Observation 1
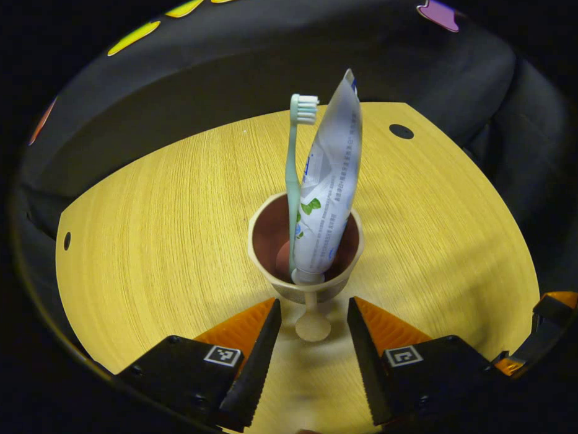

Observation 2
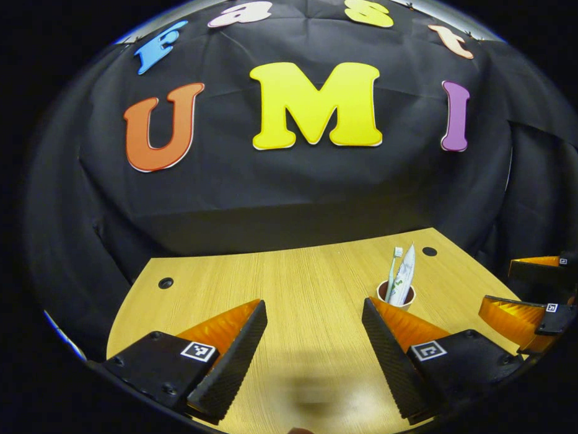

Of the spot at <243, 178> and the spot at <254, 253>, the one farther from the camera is the spot at <254, 253>.
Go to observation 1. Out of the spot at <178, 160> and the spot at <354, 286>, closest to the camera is the spot at <354, 286>.
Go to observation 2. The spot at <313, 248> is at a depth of 51 centimeters.
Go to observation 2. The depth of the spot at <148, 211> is 39 centimeters.
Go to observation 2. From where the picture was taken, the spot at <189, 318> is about 32 centimeters away.
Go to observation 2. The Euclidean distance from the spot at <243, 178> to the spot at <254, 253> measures 22 centimeters.
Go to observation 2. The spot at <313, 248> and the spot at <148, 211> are 44 centimeters apart.
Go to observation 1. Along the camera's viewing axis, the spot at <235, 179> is 27 centimeters out.
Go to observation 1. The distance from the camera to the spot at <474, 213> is 22 centimeters.
